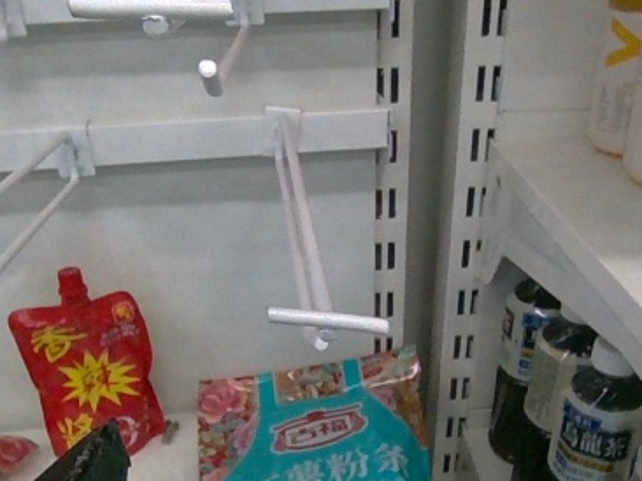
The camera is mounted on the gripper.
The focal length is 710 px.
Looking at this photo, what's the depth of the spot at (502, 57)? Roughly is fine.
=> 54 centimeters
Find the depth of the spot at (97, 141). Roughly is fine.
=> 50 centimeters
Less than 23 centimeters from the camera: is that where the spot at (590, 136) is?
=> No
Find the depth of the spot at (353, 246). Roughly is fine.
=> 60 centimeters
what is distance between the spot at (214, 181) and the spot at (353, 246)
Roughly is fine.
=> 13 centimeters
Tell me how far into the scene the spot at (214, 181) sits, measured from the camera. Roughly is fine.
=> 55 centimeters
